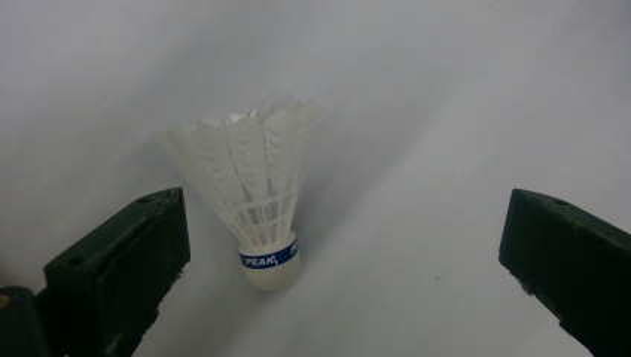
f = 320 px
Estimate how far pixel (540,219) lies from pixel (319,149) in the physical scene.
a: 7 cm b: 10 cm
b: 10 cm
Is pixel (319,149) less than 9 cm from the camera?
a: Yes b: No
b: No
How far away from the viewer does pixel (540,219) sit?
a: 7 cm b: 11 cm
a: 7 cm
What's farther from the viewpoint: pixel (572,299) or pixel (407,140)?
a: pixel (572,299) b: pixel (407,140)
b: pixel (407,140)
